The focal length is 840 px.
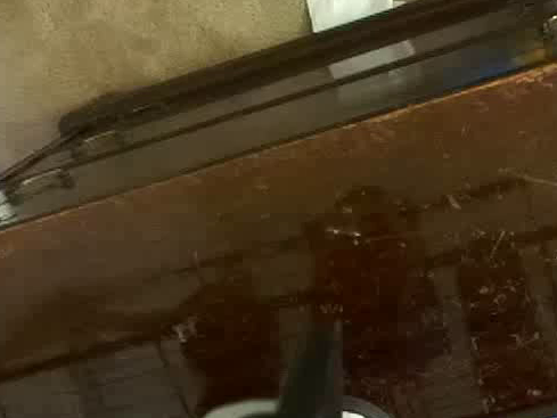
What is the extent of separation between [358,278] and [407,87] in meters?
0.169

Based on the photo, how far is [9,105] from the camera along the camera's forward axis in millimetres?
1408

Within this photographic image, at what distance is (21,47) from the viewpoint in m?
1.363

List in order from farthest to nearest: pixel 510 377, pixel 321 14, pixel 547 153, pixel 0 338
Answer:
pixel 321 14
pixel 0 338
pixel 510 377
pixel 547 153

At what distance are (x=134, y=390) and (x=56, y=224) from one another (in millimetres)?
153

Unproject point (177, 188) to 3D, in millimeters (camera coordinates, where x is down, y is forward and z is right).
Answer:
(-15, 645, -73)

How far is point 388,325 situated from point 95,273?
23.3 centimetres

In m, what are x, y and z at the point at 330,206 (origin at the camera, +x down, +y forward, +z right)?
(-0.002, 0.631, 0.040)

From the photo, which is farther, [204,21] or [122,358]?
[204,21]

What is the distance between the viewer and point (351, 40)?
1203mm

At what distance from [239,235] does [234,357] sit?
4.27 inches

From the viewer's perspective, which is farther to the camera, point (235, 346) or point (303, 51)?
point (303, 51)

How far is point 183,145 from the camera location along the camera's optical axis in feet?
2.711

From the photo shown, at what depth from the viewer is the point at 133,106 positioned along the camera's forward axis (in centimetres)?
132.6

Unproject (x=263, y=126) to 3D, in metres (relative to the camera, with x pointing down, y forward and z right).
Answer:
(-0.072, 0.754, -0.011)

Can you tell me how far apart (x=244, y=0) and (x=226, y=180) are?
27.01 inches

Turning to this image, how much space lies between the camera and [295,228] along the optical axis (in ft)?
2.108

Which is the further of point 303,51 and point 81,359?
point 303,51

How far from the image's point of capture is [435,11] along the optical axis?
1.152 metres

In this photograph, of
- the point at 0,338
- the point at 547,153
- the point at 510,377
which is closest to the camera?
the point at 547,153

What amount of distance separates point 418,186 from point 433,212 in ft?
0.078

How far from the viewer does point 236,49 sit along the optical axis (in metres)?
1.289

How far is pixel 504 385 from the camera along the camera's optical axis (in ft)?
2.174
